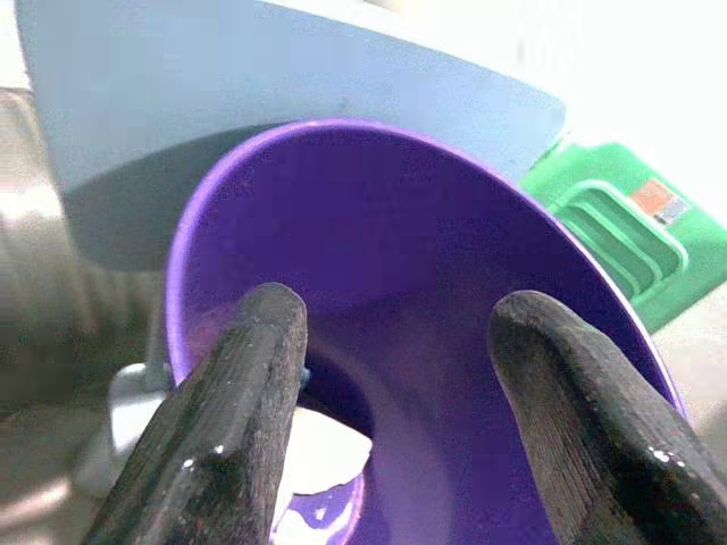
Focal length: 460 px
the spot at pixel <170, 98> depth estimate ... 22.6 centimetres
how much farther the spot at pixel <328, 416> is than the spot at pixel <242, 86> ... 25.9 centimetres
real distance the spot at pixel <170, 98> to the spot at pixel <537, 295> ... 21.0 centimetres
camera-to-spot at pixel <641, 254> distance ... 60.2 centimetres
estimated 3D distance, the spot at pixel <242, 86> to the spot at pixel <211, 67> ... 2.0 centimetres
